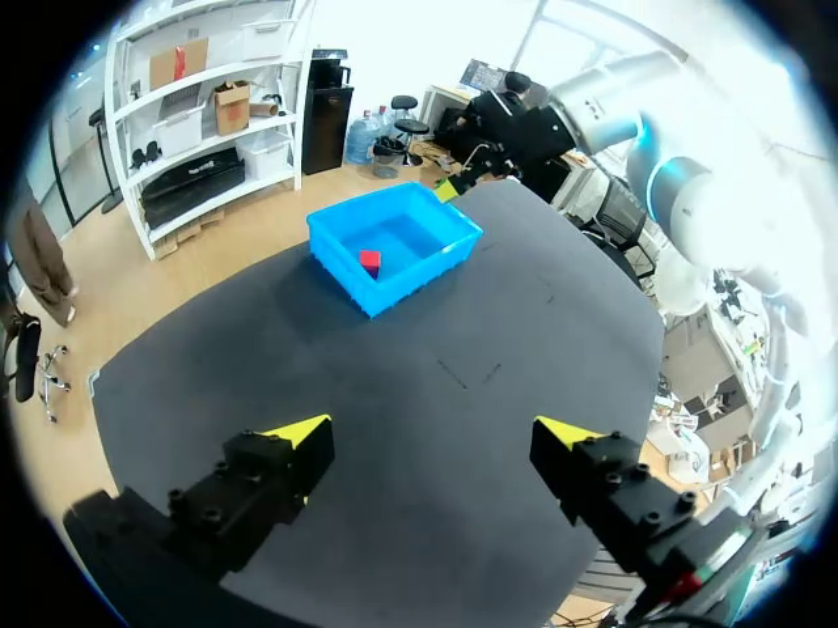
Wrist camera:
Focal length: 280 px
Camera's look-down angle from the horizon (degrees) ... 52
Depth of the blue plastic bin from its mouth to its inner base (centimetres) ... 6.8
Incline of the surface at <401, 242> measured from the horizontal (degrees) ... 2
